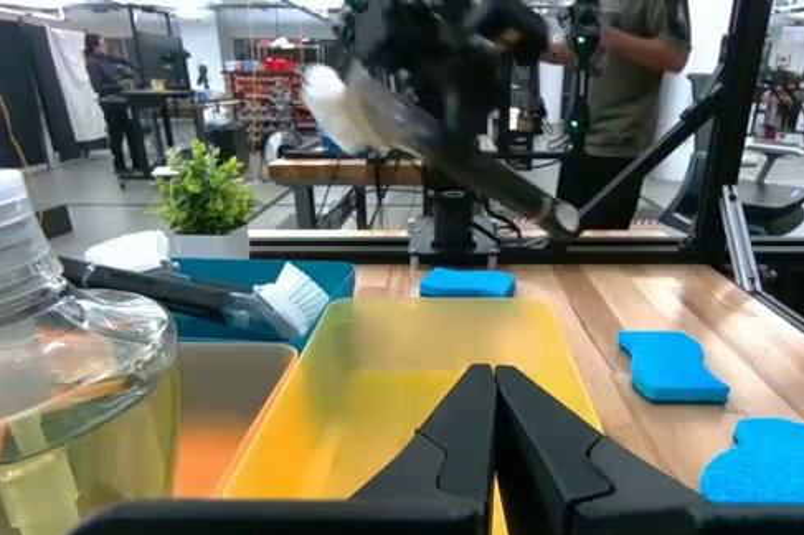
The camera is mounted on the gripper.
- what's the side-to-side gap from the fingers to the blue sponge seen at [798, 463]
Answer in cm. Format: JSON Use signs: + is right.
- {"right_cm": 22.0}
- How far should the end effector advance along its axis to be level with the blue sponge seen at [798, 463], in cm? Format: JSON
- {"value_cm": 20.0}
